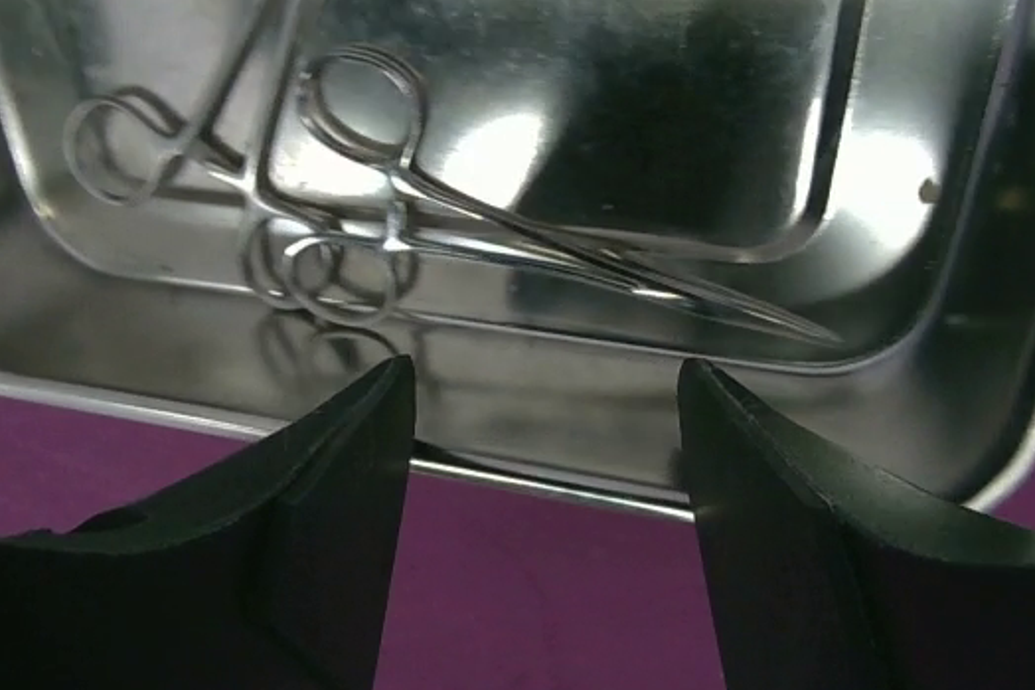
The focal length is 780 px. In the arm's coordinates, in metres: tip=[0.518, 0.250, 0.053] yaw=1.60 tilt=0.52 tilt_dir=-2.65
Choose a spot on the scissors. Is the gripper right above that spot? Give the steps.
Scissors: pixel (597, 263)
Spot straight below the gripper: (581, 305)
Gap right in the image ≈ 0.003 m
Gap up in the image ≈ 0.011 m
Image right, in the arm's axes = (cos(yaw), sin(yaw)) = (cos(1.60), sin(1.60)) = (-0.029, 1.000)
Image up, in the arm's axes = (-sin(yaw), cos(yaw)) = (-1.000, -0.029)
Move = gap right × image right + gap up × image up = 0.003 × (-0.029, 1.000) + 0.011 × (-1.000, -0.029) = (-0.011, 0.003) m
Goal = tip + move = (0.518, 0.250) + (-0.011, 0.003) = (0.507, 0.253) m
Length of the move = √((-0.011)² + 0.003²) = 0.011 m
Lined up (within 0.02 m)? 0.011 < 0.02, so yes
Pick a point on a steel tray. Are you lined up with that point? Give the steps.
Steel tray: pixel (820, 50)
Spot straight below the gripper: (581, 305)
Gap right in the image ≈ 0.045 m
Gap up in the image ≈ 0.059 m
Image right, in the arm's axes = (cos(yaw), sin(yaw)) = (cos(1.60), sin(1.60)) = (-0.029, 1.000)
Image up, in the arm's axes = (-sin(yaw), cos(yaw)) = (-1.000, -0.029)
Move = gap right × image right + gap up × image up = 0.045 × (-0.029, 1.000) + 0.059 × (-1.000, -0.029) = (-0.060, 0.043) m
Goal = tip + move = (0.518, 0.250) + (-0.060, 0.043) = (0.458, 0.293) m
Length of the move = √((-0.060)² + 0.043²) = 0.074 m
Lined up (within 0.02 m)? 0.074 ≥ 0.02, so no
